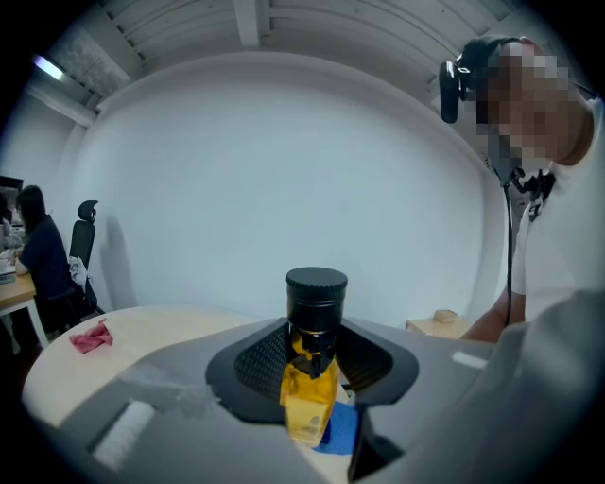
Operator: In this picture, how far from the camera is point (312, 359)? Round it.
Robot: 9 cm.
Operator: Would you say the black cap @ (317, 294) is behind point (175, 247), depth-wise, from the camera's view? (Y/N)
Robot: N.
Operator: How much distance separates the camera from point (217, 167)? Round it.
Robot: 68 cm.
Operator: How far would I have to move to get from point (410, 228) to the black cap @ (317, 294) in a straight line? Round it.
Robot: 102 cm.
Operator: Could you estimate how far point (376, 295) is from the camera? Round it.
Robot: 83 cm.
